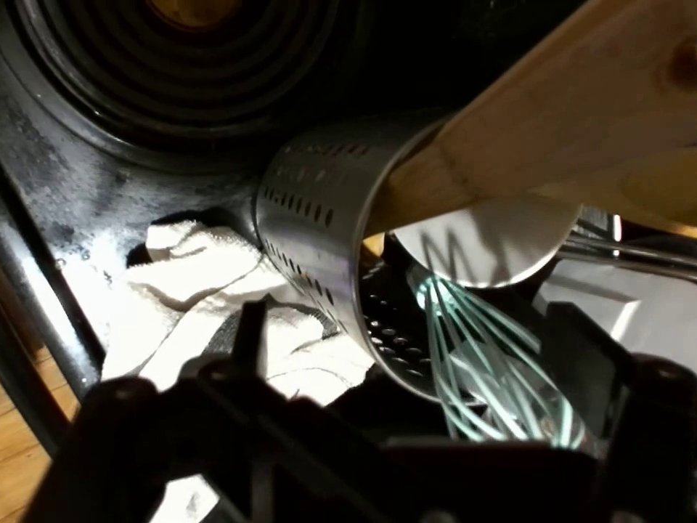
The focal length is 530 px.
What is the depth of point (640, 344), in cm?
20.4
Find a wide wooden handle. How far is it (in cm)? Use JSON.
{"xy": [640, 80], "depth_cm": 9.8}
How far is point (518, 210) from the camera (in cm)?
20.0
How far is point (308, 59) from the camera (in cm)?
34.1
